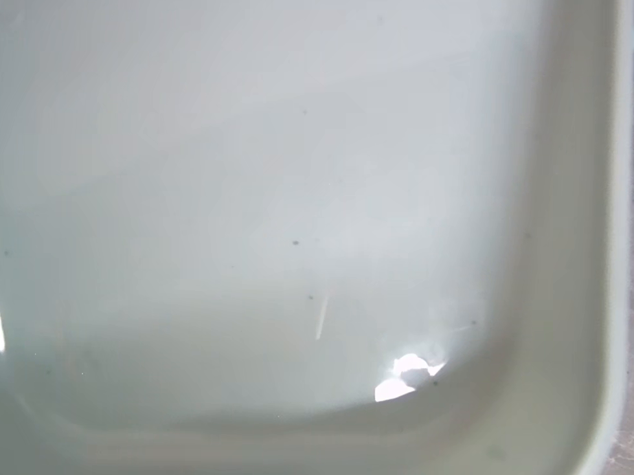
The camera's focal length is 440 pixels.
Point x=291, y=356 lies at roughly 9 cm from the camera.
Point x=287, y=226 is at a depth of 9 cm.
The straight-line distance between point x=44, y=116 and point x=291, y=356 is 7 cm.
